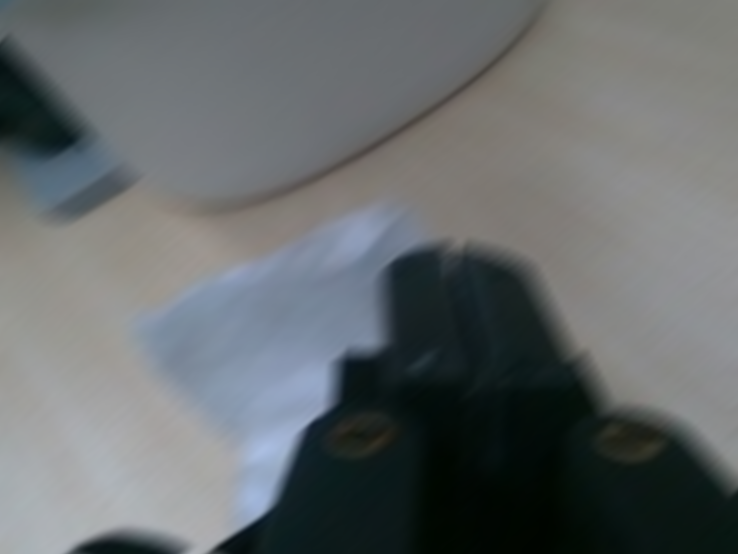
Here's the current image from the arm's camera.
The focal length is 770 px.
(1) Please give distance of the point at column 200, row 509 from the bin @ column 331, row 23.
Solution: roughly 13.8cm
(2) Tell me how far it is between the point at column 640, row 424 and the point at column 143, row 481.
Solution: roughly 17.6cm
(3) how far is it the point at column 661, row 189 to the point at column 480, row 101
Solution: roughly 6.8cm
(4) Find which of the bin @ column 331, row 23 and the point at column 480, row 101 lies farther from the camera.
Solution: the point at column 480, row 101
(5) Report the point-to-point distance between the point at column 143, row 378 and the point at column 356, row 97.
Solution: roughly 10.7cm
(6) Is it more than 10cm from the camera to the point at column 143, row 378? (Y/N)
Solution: Y
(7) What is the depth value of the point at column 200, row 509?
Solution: roughly 21.1cm
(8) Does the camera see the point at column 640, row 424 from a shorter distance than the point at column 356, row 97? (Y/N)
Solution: Y
